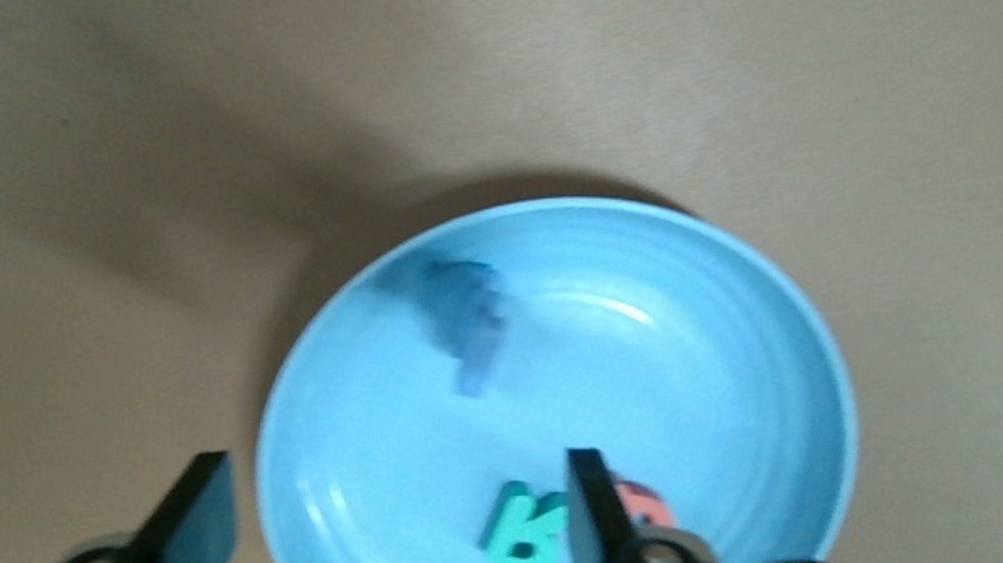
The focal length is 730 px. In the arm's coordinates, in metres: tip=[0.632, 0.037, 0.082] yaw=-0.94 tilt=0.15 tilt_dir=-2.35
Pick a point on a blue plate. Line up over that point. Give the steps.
Blue plate: at (644, 341)
Where the gripper would land: (406, 330)
Offset right in the image: about 0.081 m
Offset up in the image: about -0.007 m
Image right, in the arm's axes = (cos(yaw), sin(yaw)) = (cos(-0.94), sin(-0.94)) = (0.590, -0.808)
Image up, in the arm's axes = (-sin(yaw), cos(yaw)) = (0.808, 0.590)
Move = offset right * image right + offset up * image up = 0.081 * (0.590, -0.808) + (-0.007) * (0.808, 0.590) = (0.042, -0.070) m
Goal = tip + move = (0.632, 0.037) + (0.042, -0.070) = (0.674, -0.033) m
Length of the move = sqrt(0.042^2 + (-0.070)^2) = 0.082 m
Already lined up (within 0.02 m)? 0.082 >= 0.02, so no
